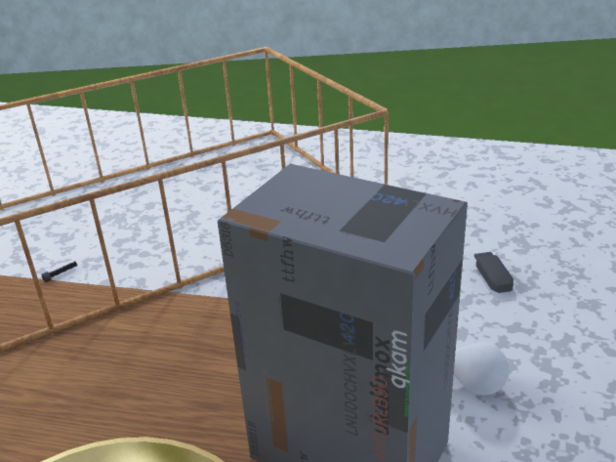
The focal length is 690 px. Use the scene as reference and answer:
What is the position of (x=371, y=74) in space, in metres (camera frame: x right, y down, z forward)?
(0.263, -0.648, 2.866)

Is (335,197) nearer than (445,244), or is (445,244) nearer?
(445,244)

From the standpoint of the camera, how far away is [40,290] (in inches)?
18.73

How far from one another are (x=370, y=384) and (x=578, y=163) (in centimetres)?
46.0

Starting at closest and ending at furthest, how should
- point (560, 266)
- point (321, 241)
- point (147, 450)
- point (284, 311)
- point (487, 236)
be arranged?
point (321, 241)
point (284, 311)
point (147, 450)
point (560, 266)
point (487, 236)

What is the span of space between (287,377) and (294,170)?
0.336 feet

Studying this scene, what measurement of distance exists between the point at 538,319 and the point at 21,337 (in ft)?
1.190

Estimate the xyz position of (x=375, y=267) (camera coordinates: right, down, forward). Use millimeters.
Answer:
(27, 14, 275)

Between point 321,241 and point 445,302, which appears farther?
point 445,302

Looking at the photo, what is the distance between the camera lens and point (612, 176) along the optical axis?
654mm

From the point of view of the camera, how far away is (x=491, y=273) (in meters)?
0.514

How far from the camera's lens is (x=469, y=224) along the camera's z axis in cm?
59.5

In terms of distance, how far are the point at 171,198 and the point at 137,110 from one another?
0.098 metres

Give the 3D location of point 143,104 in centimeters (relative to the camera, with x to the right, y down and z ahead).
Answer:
(-64.7, -49.8, 271.2)

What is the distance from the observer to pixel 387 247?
0.283 meters

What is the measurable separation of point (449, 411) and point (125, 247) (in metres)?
0.327

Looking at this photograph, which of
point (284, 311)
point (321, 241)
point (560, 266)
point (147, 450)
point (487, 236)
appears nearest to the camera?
point (321, 241)

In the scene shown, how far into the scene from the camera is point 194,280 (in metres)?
0.537

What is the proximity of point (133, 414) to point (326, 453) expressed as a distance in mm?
138

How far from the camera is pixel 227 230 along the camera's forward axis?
30.9 cm

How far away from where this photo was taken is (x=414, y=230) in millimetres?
293

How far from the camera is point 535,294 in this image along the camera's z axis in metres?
0.507
